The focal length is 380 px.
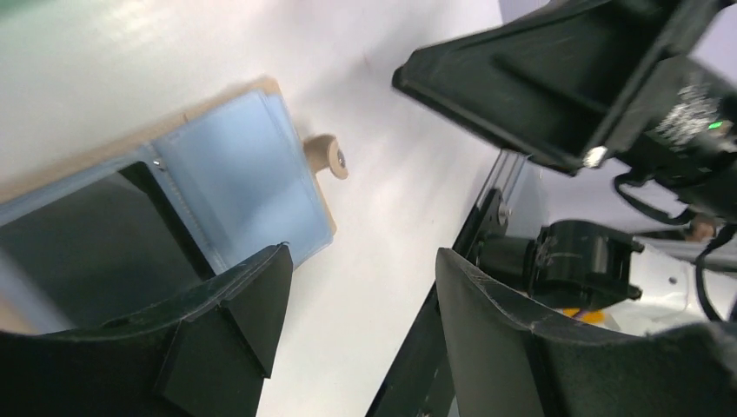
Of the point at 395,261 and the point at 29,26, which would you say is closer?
the point at 29,26

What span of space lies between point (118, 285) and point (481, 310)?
14.6 cm

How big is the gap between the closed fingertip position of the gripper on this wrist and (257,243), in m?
0.076

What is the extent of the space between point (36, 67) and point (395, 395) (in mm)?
318

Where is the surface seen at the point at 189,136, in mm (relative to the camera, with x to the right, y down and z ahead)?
(-86, -35, 174)

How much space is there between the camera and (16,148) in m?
0.131

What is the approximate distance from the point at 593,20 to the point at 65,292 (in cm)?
23.2

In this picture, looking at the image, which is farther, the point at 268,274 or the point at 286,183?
the point at 286,183

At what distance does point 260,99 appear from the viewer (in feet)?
0.659

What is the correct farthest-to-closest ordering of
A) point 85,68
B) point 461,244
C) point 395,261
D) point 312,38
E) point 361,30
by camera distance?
point 461,244 > point 395,261 > point 361,30 > point 312,38 > point 85,68

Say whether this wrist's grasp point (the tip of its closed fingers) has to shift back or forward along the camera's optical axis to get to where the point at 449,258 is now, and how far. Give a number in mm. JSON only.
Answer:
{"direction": "back", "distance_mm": 24}

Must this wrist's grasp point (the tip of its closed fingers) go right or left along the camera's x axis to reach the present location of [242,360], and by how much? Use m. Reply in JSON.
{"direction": "left", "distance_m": 0.029}

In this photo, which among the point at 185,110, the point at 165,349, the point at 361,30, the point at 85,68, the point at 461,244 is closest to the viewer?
the point at 165,349

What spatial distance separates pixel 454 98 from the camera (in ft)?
0.524

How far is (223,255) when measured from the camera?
0.613ft

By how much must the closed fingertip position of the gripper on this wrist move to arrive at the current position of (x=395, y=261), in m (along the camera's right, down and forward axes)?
(0.023, 0.025, 0.169)

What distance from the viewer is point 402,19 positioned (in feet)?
1.023

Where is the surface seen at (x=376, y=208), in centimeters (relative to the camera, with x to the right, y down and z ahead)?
(0.2, -0.4, 29.6)

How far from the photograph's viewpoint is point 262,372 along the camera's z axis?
0.114m

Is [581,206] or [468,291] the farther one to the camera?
[581,206]

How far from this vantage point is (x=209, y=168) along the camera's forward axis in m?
0.179

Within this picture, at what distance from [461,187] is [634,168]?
215 mm

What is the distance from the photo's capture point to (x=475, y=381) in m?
0.089

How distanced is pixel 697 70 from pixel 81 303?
28.1cm

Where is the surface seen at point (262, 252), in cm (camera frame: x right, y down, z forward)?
(-3.8, 1.4, 13.0)

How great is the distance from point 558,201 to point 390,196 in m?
0.488

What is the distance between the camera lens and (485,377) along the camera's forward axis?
82mm
